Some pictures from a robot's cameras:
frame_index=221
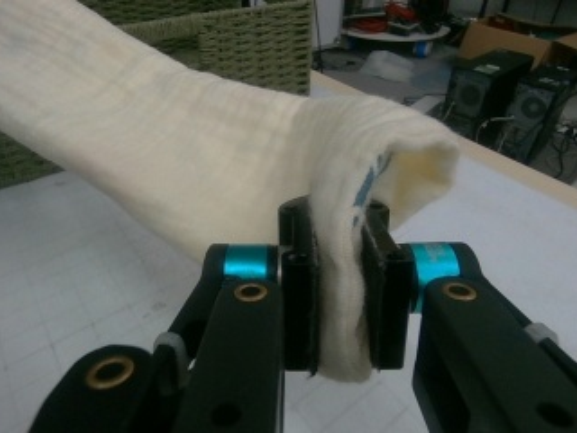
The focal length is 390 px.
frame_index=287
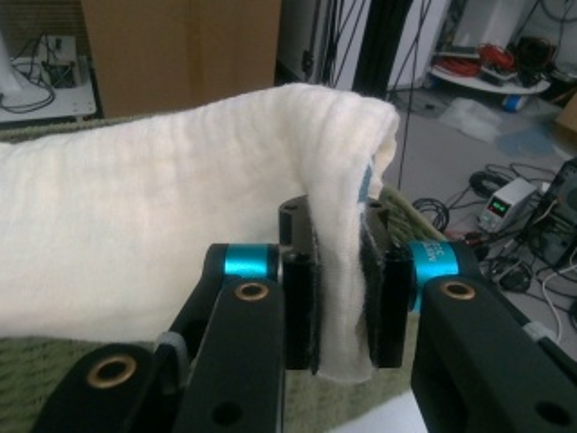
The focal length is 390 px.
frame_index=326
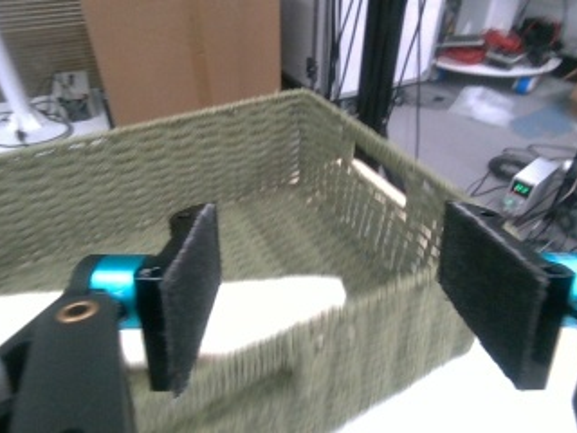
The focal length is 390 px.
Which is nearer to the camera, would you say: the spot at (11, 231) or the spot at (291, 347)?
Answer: The spot at (291, 347).
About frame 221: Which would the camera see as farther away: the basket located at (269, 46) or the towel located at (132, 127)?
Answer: The basket.
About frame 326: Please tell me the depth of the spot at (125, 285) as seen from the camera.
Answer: 74 mm.
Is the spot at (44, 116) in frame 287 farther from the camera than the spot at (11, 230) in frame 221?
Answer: Yes.
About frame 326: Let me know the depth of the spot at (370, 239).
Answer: 370 mm.
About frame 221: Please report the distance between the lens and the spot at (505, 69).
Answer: 1515 mm.
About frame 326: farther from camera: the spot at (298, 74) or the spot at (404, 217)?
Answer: The spot at (298, 74).
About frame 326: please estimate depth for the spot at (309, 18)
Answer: 2035 mm.
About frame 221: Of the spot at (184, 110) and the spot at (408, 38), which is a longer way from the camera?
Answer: The spot at (408, 38).
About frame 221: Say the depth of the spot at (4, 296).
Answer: 265 mm.
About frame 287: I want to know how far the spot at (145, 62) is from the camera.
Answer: 1550 mm.
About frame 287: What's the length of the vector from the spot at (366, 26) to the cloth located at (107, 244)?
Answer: 1172 mm.
